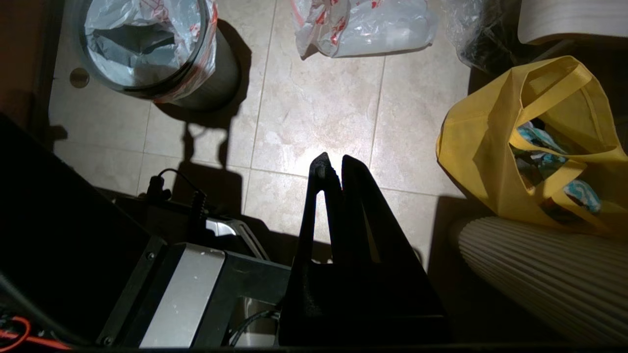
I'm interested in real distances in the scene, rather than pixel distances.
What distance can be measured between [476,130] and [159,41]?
0.726 m

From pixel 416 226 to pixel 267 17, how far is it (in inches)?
26.13

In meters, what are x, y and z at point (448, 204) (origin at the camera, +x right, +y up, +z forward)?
(0.331, -0.064, 0.784)

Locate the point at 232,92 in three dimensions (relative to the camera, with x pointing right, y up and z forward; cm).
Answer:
(-21.5, 22.2, 82.4)

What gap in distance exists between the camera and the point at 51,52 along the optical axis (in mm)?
869

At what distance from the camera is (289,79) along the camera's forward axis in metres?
0.826

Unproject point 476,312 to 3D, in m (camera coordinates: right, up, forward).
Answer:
(0.398, -0.332, 0.778)

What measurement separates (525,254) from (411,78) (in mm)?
498

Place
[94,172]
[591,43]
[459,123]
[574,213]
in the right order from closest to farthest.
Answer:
[591,43] → [574,213] → [459,123] → [94,172]

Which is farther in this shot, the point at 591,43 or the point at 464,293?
the point at 464,293

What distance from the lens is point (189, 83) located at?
58.3 centimetres

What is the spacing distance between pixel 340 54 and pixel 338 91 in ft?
0.299

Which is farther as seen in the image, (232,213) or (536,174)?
(232,213)

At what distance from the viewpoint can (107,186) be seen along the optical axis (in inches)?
34.11

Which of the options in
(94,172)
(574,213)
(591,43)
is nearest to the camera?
(591,43)

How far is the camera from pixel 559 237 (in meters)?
0.442

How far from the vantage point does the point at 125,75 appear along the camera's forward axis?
570 mm

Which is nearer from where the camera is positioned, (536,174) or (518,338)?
(536,174)

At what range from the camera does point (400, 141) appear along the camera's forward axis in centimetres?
79.7

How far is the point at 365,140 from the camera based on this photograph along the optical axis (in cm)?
80.5

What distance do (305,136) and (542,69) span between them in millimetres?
513

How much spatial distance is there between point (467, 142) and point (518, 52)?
0.802 feet

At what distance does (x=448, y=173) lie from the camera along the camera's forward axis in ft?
2.574
